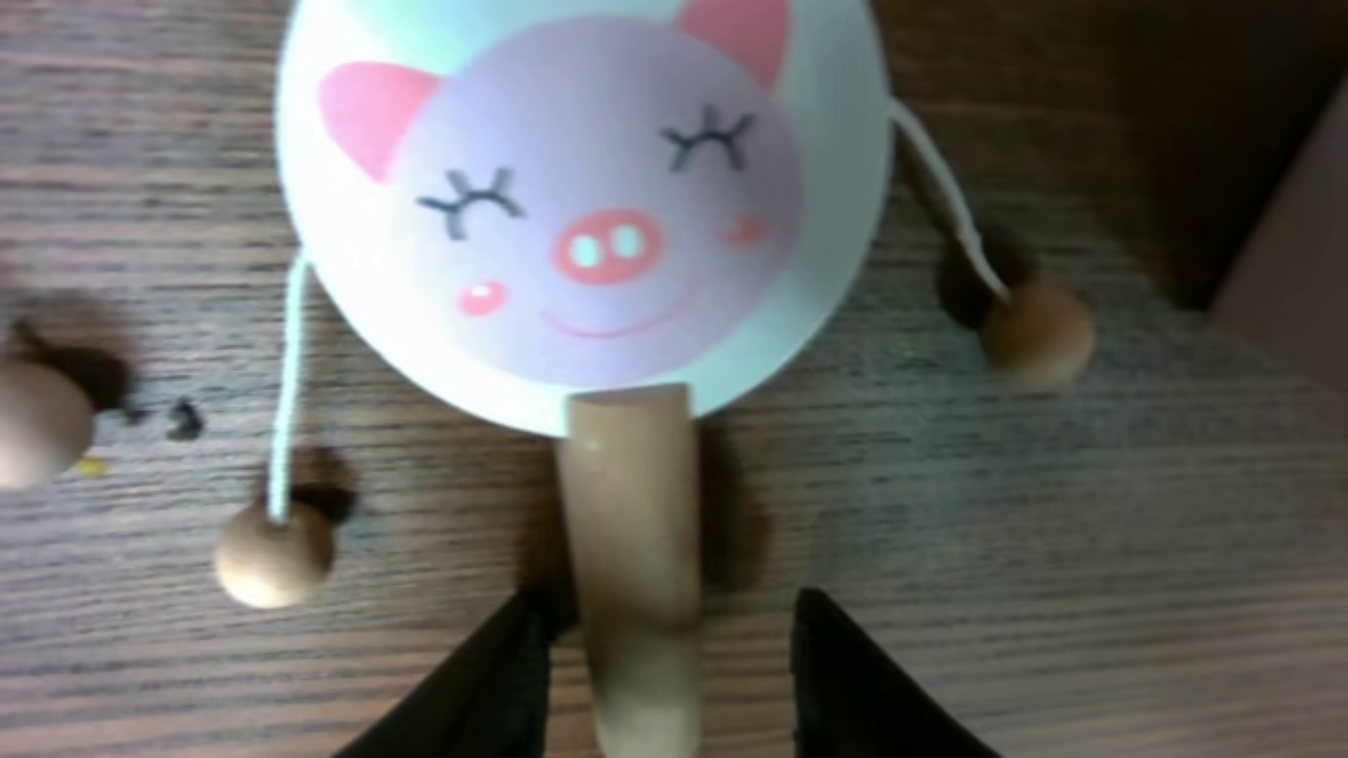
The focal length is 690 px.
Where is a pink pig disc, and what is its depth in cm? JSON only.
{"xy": [586, 169], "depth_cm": 5.3}
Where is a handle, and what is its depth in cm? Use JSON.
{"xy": [628, 445], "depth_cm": 6.8}
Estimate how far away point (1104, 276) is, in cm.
8.4
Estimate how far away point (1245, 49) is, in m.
0.07
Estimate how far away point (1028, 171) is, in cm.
7.5
